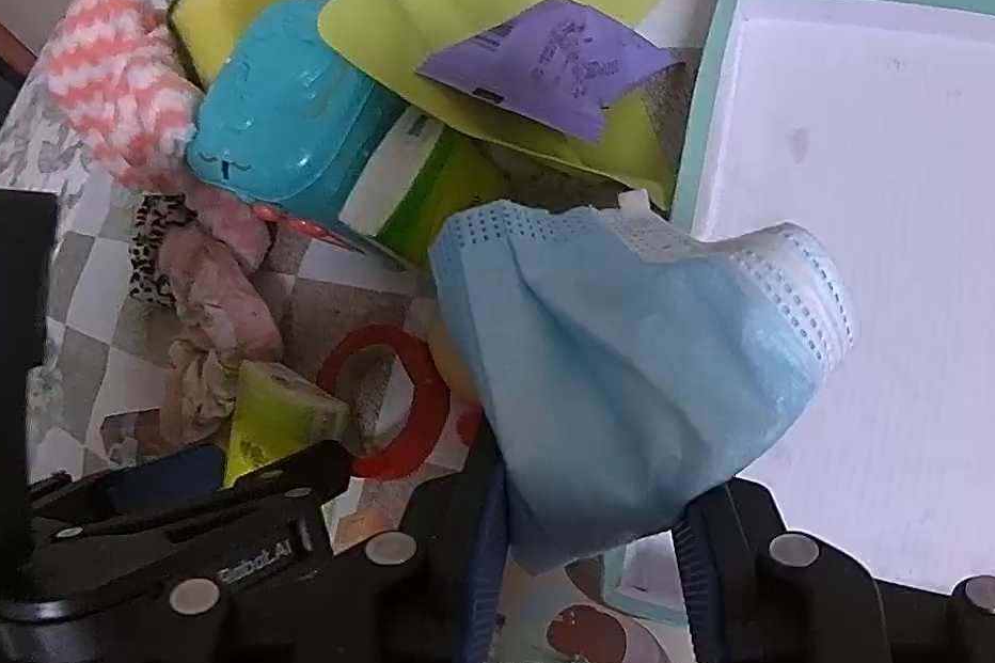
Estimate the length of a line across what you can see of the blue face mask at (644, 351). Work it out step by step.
Actual size ≈ 6.6 cm
Edges: (477, 399), (846, 293)
Size in pixels = sqrt((846 - 477)^2 + (399 - 293)^2) = 384 px
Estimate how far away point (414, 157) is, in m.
0.201
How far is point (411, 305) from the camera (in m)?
0.255
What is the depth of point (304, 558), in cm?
13.8
